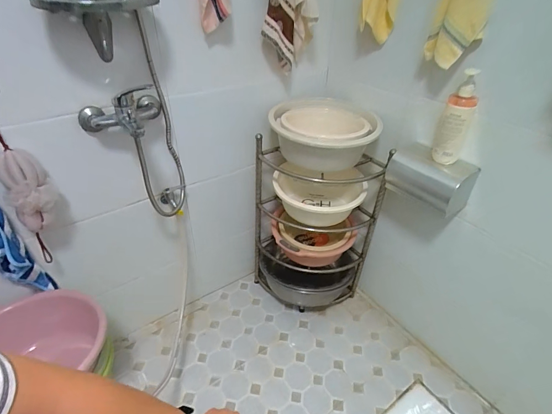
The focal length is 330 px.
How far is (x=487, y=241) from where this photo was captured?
1.02 metres

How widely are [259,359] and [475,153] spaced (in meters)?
0.98

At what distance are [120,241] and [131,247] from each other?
45 millimetres

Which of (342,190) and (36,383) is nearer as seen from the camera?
(36,383)

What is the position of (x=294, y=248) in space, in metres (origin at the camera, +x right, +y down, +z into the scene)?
(0.066, 0.150, 1.193)

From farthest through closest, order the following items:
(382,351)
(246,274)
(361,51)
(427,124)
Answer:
(246,274), (382,351), (361,51), (427,124)

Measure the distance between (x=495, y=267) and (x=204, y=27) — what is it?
1.14 metres

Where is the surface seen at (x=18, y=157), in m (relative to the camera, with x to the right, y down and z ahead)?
(-0.589, -0.112, 0.748)

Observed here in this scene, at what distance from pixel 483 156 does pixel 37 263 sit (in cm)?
124.4

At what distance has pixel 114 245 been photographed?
1.09 m

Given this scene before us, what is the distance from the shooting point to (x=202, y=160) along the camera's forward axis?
1.38 metres

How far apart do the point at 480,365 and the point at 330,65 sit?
119.8 cm

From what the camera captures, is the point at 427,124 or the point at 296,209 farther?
the point at 296,209

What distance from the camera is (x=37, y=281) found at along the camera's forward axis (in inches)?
35.47

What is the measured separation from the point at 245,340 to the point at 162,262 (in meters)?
0.44

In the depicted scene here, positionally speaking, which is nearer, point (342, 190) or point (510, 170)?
point (510, 170)

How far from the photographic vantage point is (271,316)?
135.9 cm

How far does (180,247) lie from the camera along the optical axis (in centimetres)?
121.4

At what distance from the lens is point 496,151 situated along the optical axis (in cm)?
84.7

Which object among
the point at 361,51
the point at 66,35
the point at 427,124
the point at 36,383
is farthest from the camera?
the point at 361,51

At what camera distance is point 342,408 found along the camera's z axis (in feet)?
3.62

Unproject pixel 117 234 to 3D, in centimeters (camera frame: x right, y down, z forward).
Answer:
(-51.3, 8.8, 106.4)

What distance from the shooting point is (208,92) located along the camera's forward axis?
3.510 ft
